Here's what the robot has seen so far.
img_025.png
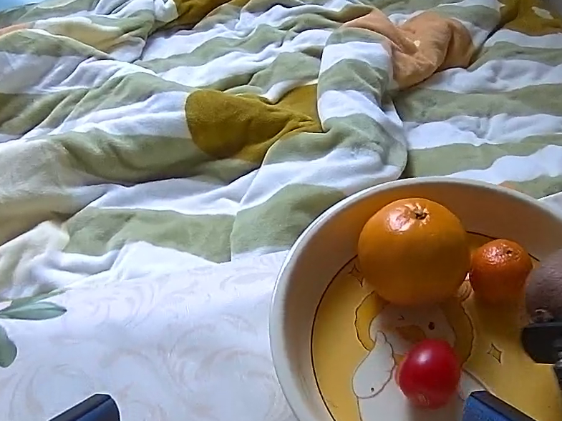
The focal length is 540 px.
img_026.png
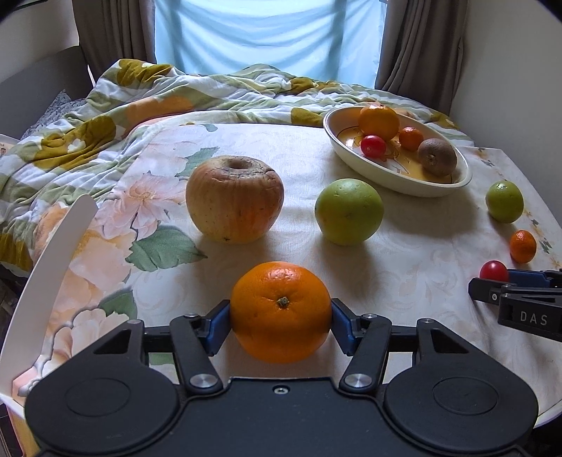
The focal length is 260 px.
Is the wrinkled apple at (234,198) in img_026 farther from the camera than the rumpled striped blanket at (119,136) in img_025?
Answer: No
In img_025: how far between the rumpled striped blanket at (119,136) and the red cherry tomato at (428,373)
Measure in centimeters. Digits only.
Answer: 52.0
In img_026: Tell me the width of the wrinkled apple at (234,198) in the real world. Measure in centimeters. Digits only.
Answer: 6.8
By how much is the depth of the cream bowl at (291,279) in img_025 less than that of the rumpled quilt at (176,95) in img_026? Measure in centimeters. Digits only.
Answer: 45.3
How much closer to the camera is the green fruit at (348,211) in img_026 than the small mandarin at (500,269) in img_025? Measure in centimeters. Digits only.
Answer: 8.2
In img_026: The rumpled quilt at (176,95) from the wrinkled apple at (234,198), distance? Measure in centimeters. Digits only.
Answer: 78.6
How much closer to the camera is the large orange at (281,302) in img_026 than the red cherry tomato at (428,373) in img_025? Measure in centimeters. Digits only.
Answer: 10.7
